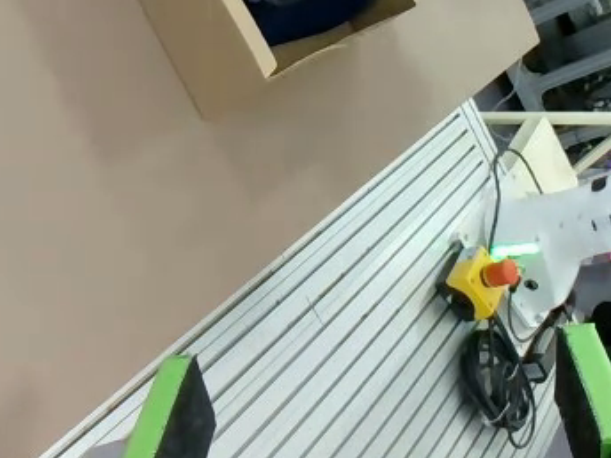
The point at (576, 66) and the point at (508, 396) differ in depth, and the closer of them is the point at (508, 396).
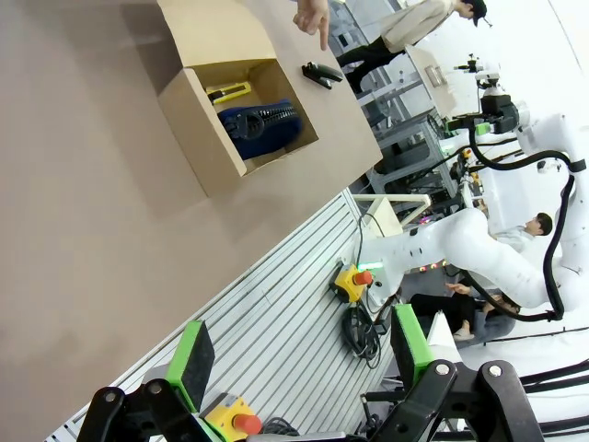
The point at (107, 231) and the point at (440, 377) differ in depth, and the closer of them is the point at (440, 377).
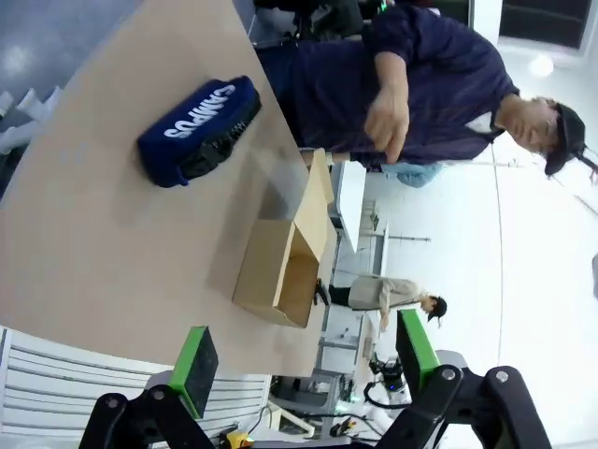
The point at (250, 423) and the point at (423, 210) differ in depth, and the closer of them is the point at (250, 423).
